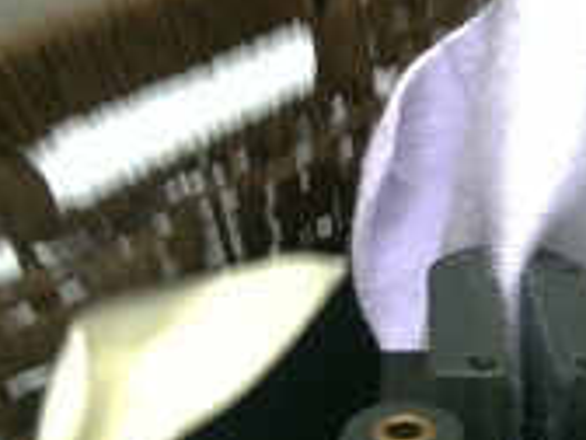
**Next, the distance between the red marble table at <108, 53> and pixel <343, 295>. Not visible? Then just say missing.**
missing

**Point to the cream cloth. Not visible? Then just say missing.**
<148, 375>

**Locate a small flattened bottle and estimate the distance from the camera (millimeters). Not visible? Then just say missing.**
missing

